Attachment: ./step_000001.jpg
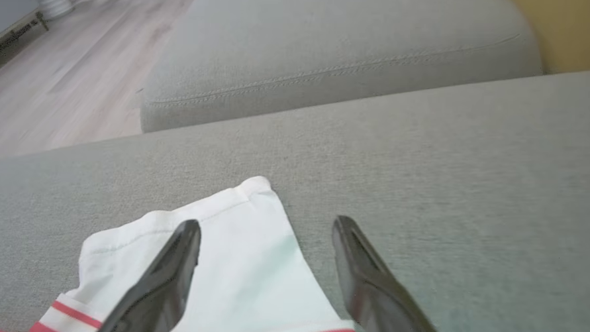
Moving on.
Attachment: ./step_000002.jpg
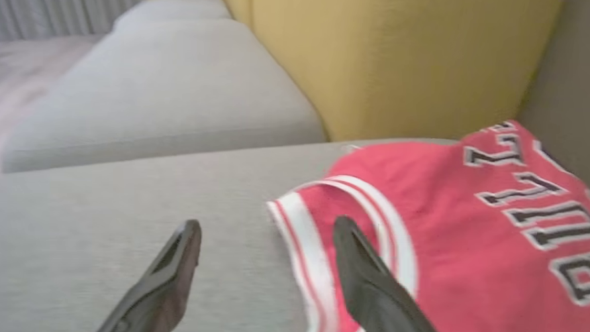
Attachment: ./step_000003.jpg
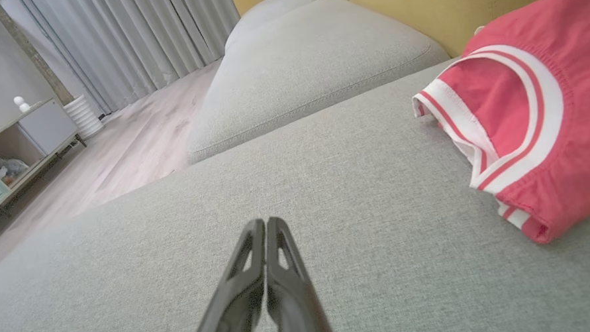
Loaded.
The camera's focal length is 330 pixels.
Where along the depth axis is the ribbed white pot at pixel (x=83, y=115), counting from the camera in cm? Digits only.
303.0
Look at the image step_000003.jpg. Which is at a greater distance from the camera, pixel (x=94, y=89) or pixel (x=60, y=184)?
pixel (x=94, y=89)
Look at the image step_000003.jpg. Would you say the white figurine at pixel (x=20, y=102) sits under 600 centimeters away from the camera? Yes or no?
Yes
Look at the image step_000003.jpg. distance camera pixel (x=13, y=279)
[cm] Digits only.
41.3
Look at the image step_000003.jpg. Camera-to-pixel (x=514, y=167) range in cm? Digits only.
20.3
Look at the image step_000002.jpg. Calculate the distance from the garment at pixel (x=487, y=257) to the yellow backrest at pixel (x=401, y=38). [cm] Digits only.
38.7
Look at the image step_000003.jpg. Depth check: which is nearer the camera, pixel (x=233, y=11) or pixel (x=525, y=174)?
pixel (x=525, y=174)
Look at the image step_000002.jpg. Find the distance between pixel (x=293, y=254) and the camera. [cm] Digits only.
21.2
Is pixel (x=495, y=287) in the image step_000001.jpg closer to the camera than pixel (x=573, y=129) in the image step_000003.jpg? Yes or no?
Yes
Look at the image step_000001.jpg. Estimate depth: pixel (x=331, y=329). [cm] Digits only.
13.4
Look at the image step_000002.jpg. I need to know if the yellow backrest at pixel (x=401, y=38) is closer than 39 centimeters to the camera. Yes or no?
No
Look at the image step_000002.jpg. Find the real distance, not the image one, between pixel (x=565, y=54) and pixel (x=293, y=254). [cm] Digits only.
58.1
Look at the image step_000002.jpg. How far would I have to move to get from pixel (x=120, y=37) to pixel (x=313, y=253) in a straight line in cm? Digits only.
114.1
